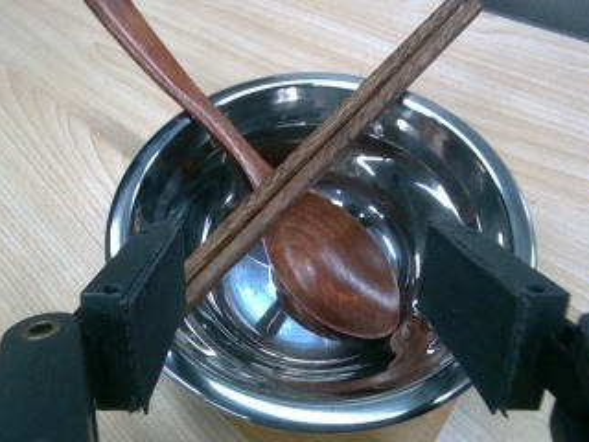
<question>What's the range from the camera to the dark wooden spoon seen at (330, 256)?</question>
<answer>about 5.9 inches</answer>
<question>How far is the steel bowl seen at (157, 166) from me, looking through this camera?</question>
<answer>about 5.8 inches</answer>
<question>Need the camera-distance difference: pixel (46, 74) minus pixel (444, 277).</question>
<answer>about 6.5 inches</answer>
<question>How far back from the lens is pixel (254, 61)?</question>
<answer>about 10.1 inches</answer>
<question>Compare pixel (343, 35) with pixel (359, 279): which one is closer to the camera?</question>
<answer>pixel (359, 279)</answer>
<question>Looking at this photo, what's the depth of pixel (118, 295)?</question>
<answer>about 2.5 inches</answer>
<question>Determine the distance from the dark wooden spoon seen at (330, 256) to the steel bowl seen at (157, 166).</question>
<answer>about 2.9 inches</answer>
